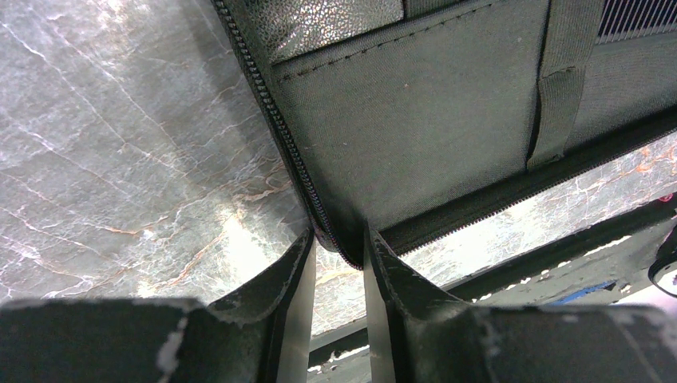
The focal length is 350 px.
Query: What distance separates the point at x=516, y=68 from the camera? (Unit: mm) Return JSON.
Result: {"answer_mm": 122}
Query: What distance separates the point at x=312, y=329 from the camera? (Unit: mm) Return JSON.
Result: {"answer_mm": 196}
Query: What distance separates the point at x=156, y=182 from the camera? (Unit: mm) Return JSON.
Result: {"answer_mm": 113}
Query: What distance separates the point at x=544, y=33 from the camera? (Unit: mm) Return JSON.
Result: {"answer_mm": 116}
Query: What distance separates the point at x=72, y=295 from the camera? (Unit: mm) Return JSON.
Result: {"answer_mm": 128}
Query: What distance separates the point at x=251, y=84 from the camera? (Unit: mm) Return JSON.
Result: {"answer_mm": 99}
